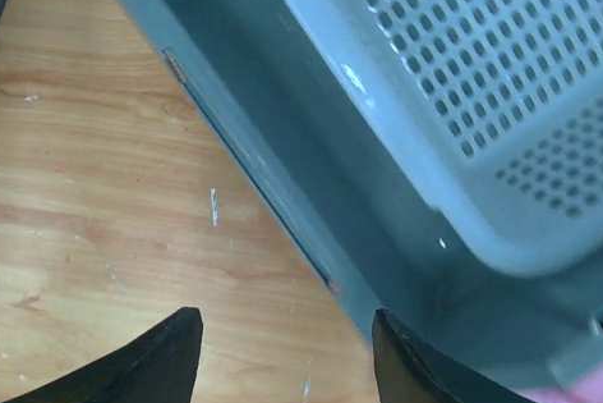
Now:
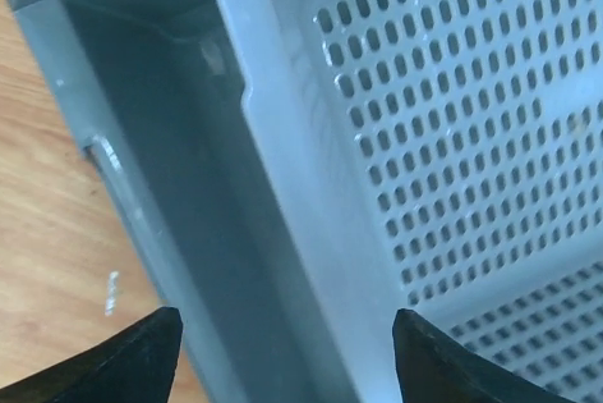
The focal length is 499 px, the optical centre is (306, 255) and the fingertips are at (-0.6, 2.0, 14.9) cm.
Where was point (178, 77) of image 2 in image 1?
[230, 19]
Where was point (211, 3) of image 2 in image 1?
out of view
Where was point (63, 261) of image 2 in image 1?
[174, 189]
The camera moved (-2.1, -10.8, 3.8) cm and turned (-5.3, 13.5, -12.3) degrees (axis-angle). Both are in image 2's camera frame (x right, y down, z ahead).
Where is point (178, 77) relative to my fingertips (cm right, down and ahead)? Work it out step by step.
In image 1: (230, 19)
Lens distortion: small
Without the rotation = (230, 19) rotated by (5.3, -13.5, 12.3) degrees = (161, -81)
Parallax in y = -81 - 77 = -158 px
Pixels from centre = -81 - 255 = -336 px
Depth = (focal length * move down - pixels from centre * move ahead) / parallax = (499 * (-10.8) - (-336) * 3.8) / (-158) = (-5389.2 - (-1276.8)) / (-158) = -4112.4 / (-158) = 26.0 cm
Right of the camera = (x - centre x) * depth / focal length = (178 - 306) * 26.0 / 499 = -6.7 cm
Down from the camera = (y - centre y) * depth / focal length = (77 - 255) * 26.0 / 499 = -9.3 cm
From the fingertips = (right, down, depth) - fingertips = (-6.7, -9.3, 26.0) - (-0.6, 2.0, 14.9) = (-6.1, -11.3, 11.1) cm
Would closing now pinch that exact spot? no
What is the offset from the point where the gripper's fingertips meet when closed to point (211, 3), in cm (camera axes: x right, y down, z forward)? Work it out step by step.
In image 1: out of view, so can't triangulate
Depth ≈ 24.7 cm
Right of the camera ≈ -4.8 cm
Down from the camera ≈ -12.6 cm
From the fingertips = (right, down, depth) - fingertips = (-4.8, -12.6, 24.7) - (-0.6, 2.0, 14.9) = (-4.2, -14.6, 9.8) cm
Would closing now pinch that exact spot? no
